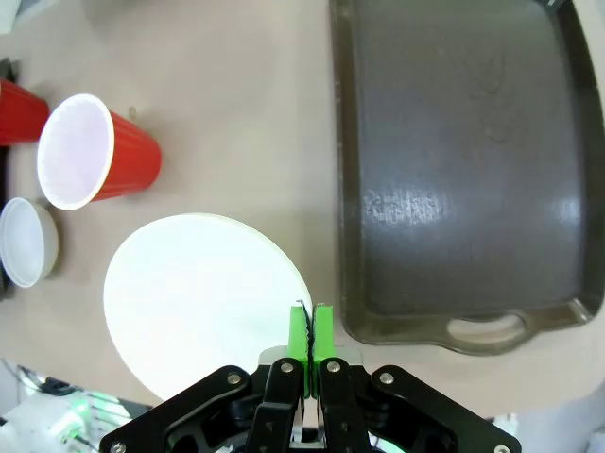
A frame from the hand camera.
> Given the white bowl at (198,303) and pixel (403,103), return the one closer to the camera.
the white bowl at (198,303)
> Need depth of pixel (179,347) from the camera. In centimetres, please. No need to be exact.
19 cm
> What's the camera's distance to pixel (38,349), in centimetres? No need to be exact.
39 cm
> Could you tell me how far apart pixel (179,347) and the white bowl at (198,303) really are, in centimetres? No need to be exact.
4 cm
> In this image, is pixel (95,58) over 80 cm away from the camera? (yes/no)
no
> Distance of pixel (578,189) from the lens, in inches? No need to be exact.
11 in
